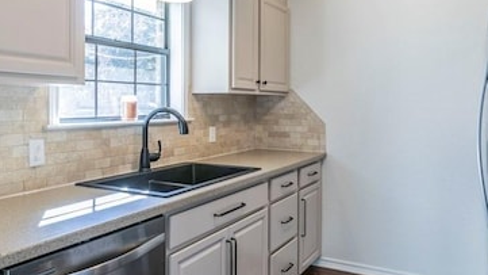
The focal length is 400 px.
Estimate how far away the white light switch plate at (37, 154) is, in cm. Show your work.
Edge pixels: (35, 139), (37, 167)
Actual span: about 12.3 cm
Span in the image = sqrt((37 - 35)^2 + (167 - 139)^2) = 28 px
Depth = focal length * actual span / span in the image = 400 * 12.3 / 28 = 175.7 cm
